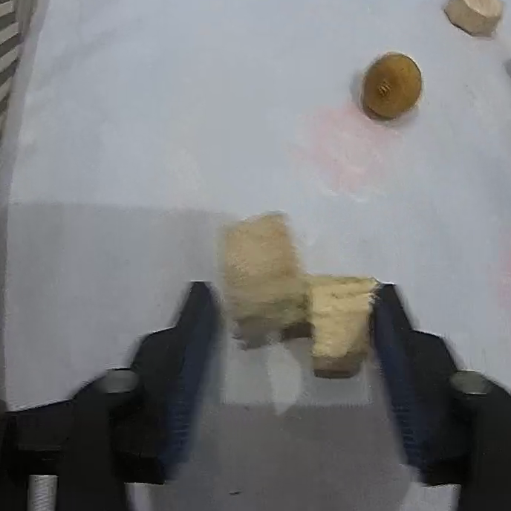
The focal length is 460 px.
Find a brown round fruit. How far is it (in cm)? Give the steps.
Location: (393, 84)
Opposite edges: (392, 53), (392, 118)
Apparent size = 118 - 53 = 65 px
Real size ≈ 2.5 cm
Depth = focal length * real size / apparent size = 460 * 2.5 / 65 = 17.7 cm
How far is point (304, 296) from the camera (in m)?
0.115
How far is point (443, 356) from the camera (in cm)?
8.6
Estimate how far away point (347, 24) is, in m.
0.208
